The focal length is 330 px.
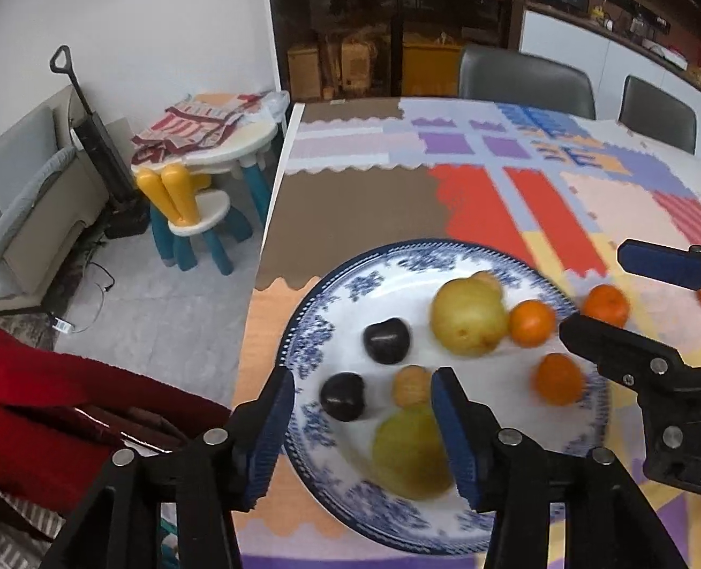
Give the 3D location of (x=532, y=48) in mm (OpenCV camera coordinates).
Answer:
(599, -803, 769)

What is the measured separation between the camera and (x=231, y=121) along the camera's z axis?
1.034 metres

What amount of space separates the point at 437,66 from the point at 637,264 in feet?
3.748

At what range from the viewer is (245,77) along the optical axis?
47.91 inches

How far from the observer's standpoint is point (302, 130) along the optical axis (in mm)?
437

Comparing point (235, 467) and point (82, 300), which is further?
point (82, 300)

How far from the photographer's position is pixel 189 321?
112.2 cm

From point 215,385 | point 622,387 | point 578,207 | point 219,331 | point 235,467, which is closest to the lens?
point 235,467

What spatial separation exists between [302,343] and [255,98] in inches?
50.14

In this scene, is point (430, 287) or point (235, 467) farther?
point (430, 287)

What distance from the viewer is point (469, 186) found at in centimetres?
32.4

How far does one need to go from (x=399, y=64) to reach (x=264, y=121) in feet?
1.684

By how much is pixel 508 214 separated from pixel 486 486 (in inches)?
11.27

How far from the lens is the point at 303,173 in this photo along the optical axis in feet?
1.156

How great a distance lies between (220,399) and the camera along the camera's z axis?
3.041 feet

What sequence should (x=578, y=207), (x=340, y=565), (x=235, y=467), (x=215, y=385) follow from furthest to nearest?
(x=215, y=385) → (x=578, y=207) → (x=340, y=565) → (x=235, y=467)

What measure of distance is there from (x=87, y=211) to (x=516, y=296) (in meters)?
1.974

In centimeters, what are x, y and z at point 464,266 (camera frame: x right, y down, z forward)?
(8.6, -1.4, 23.9)

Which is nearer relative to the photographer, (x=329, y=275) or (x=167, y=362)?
(x=329, y=275)

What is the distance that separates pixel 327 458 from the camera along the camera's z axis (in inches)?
6.14

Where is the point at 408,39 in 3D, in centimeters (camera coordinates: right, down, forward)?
(20.4, -90.2, 94.9)

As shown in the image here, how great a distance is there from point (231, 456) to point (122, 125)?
1898mm

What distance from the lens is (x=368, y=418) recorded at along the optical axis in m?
0.177
